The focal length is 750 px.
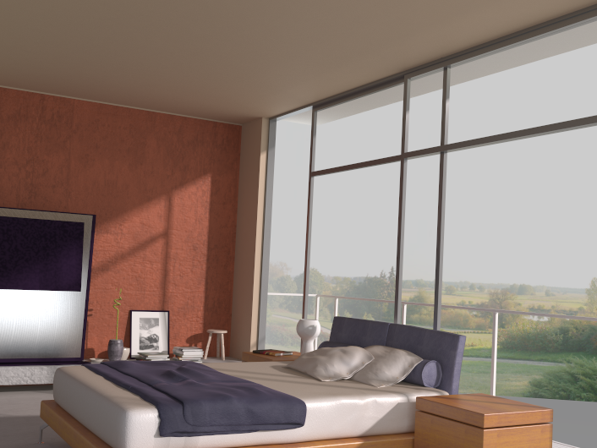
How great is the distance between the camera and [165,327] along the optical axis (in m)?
8.83

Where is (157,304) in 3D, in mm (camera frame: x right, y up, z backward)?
(-1640, -945, -8847)

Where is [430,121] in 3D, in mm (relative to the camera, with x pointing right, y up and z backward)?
(4522, 3508, -25474)

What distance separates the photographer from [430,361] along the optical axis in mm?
5148

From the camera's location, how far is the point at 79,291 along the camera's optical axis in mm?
7991

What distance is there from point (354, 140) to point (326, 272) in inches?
183

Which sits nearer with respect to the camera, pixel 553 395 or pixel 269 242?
pixel 269 242

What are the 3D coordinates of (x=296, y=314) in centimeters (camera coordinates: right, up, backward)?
(-7, -313, -2583)

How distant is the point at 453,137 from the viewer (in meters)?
25.3

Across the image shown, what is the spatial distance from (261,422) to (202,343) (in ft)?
16.2

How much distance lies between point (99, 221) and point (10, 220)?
106cm

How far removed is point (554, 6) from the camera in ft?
16.1

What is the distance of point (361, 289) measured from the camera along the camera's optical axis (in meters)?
25.5

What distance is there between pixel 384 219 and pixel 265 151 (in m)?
16.9

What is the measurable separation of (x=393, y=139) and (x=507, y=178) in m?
4.07

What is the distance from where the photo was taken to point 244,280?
903cm

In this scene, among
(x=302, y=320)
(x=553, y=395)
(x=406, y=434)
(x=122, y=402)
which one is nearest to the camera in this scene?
(x=122, y=402)

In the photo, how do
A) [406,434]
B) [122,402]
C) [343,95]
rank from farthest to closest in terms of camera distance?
[343,95], [406,434], [122,402]

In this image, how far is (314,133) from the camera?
8.13 m

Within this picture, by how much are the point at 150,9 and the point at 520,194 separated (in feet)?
69.0

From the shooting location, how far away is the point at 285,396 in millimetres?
4442

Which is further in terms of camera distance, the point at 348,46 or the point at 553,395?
the point at 553,395

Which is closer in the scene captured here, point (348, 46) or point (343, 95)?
point (348, 46)
